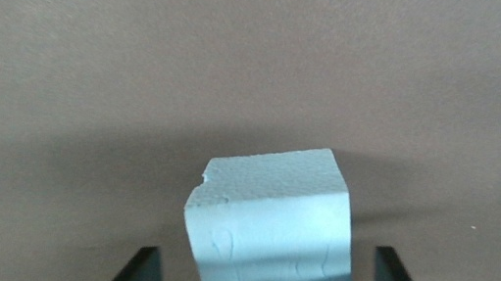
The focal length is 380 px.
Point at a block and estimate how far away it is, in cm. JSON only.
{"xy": [268, 214], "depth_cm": 12.6}
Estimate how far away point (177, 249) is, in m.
0.183
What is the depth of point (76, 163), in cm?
17.3
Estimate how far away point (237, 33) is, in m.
0.162
